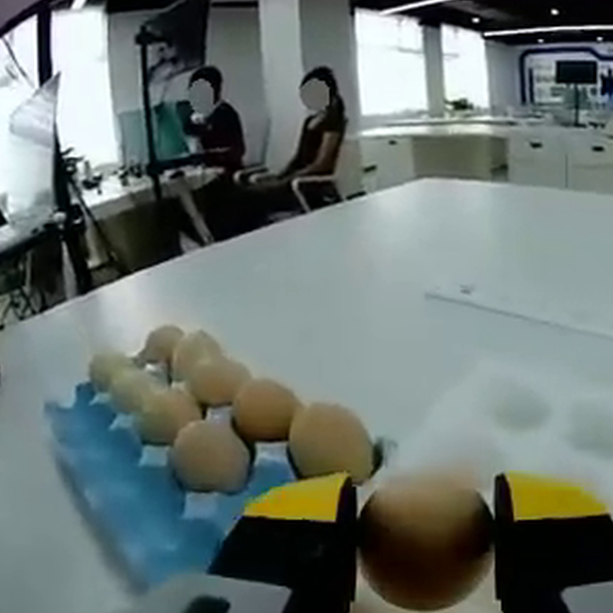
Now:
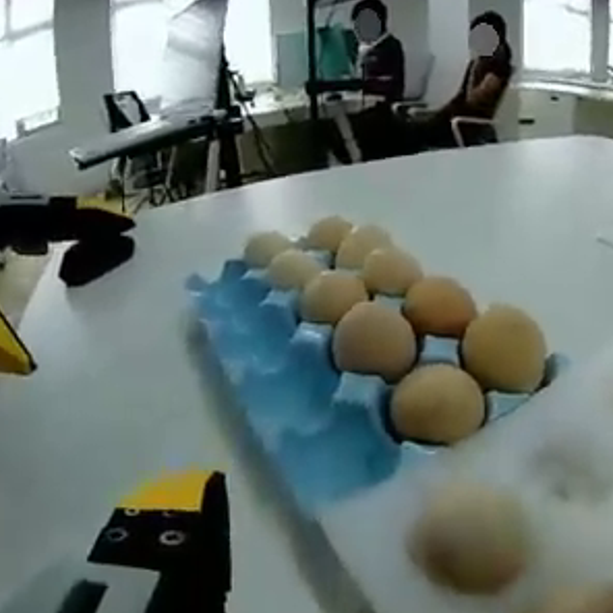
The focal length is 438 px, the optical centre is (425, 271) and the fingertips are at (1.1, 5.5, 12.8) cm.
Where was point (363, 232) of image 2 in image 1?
[190, 341]
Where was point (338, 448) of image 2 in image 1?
[195, 561]
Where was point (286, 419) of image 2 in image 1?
[149, 541]
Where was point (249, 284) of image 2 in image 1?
[98, 409]
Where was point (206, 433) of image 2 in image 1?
[90, 560]
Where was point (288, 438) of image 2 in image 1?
[154, 557]
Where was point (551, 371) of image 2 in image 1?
[380, 457]
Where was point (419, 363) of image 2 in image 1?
[253, 471]
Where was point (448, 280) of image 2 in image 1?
[270, 382]
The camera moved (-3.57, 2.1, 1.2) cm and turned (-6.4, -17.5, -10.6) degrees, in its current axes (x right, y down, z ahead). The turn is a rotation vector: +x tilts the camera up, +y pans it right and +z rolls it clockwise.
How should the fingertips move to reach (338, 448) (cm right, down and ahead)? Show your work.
Same point in image 1: (195, 561)
Lens distortion: too large to triangulate
Depth by eye ≈ 17.2 cm
Right of the camera ≈ -3.7 cm
Down from the camera ≈ 7.5 cm
Offset = (right, down, depth) − fingertips = (-3.7, 7.5, 17.2) − (1.1, 5.5, 12.8) = (-4.8, 2.0, 4.4) cm
Between the fingers? no
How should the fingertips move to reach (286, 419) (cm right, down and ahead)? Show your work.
Same point in image 1: (149, 541)
Lens distortion: too large to triangulate
Depth by eye ≈ 18.1 cm
Right of the camera ≈ -6.2 cm
Down from the camera ≈ 6.6 cm
Offset = (right, down, depth) − fingertips = (-6.2, 6.6, 18.1) − (1.1, 5.5, 12.8) = (-7.3, 1.1, 5.3) cm
Between the fingers? no
